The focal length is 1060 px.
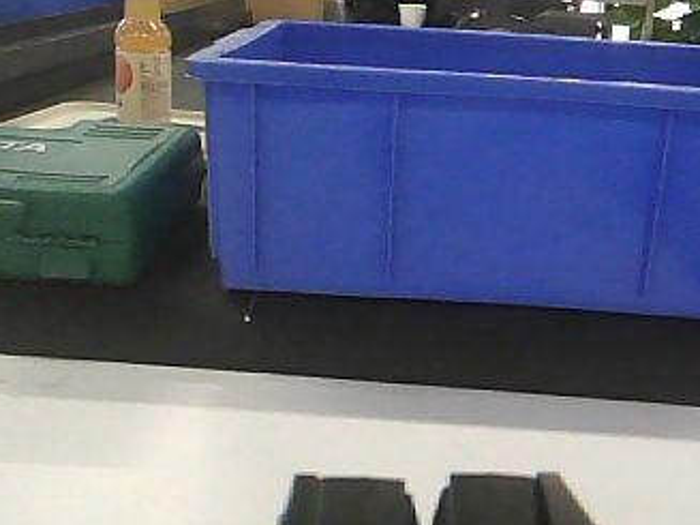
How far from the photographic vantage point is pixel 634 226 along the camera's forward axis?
75.1 cm

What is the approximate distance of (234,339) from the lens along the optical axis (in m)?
0.773

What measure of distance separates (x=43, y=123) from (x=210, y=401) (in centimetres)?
71.1

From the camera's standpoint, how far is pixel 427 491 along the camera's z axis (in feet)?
2.020

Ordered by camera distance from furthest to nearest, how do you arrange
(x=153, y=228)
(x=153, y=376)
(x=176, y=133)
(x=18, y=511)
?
(x=176, y=133), (x=153, y=228), (x=153, y=376), (x=18, y=511)

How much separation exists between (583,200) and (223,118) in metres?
0.261

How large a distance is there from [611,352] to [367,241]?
194 millimetres

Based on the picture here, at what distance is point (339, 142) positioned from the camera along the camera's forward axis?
0.753 metres

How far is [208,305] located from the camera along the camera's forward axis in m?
0.799

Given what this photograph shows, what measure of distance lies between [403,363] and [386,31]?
41.7 centimetres

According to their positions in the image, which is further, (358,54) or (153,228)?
(358,54)

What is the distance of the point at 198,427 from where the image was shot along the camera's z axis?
68.2 centimetres

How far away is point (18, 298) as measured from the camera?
80.2 centimetres

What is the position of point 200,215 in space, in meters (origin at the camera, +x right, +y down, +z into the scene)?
(-0.134, -0.042, 0.967)

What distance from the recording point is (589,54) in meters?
1.033

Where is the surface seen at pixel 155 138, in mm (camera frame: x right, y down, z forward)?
(-171, -109, 954)

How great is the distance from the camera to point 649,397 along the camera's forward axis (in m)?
0.733

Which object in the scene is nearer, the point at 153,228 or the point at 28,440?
the point at 28,440

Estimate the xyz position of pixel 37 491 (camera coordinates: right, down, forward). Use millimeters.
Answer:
(-171, 127, 603)

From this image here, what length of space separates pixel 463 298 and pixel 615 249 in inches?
4.59

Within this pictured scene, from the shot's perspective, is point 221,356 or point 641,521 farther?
point 221,356

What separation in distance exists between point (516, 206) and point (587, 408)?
0.496 ft

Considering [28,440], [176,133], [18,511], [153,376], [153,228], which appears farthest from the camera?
[176,133]
